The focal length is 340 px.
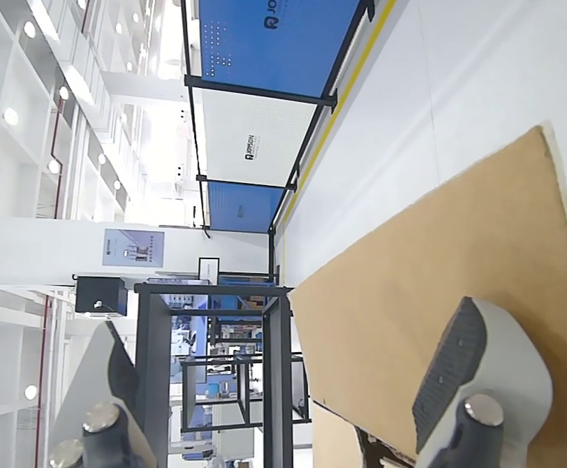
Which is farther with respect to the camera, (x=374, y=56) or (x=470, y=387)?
(x=374, y=56)

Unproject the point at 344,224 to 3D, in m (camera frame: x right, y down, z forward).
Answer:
(0.371, -0.033, 2.113)

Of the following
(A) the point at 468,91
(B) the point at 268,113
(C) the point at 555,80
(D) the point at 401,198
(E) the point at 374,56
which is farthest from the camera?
(B) the point at 268,113

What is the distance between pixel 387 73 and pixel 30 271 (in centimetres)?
345.4

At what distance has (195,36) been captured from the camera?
81.22 inches

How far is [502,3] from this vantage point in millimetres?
1064

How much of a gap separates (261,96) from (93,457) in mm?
2556

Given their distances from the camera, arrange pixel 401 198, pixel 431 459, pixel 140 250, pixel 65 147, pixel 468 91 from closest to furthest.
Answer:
pixel 431 459 < pixel 468 91 < pixel 401 198 < pixel 140 250 < pixel 65 147

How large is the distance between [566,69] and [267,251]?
3.203m

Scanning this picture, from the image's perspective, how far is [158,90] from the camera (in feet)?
17.866

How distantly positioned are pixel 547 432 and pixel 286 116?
105.14 inches

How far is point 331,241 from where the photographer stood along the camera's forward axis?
229.3cm

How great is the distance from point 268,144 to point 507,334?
2.851m

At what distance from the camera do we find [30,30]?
4.535 metres

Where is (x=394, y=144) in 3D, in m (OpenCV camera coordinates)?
(0.522, -0.405, 1.633)

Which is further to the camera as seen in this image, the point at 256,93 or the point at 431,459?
the point at 256,93

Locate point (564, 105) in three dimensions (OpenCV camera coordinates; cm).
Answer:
(70.9, -32.7, 83.1)

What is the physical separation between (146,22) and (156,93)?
65.23 inches

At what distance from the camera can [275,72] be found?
7.521ft

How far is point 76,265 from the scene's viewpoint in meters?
3.293

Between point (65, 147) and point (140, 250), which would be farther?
point (65, 147)

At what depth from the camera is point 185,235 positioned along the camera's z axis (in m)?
3.676

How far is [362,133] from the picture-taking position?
2009 millimetres
